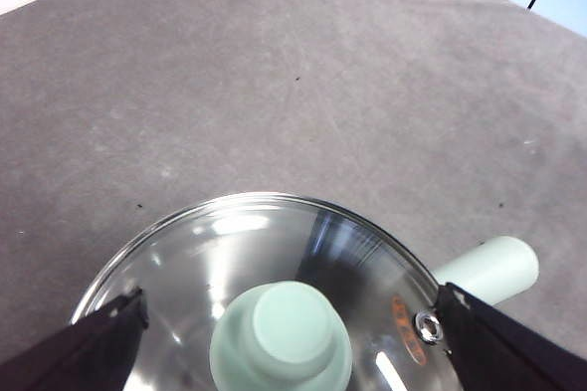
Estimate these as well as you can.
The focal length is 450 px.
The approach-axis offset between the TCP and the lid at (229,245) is 7 cm.
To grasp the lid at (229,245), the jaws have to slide left.
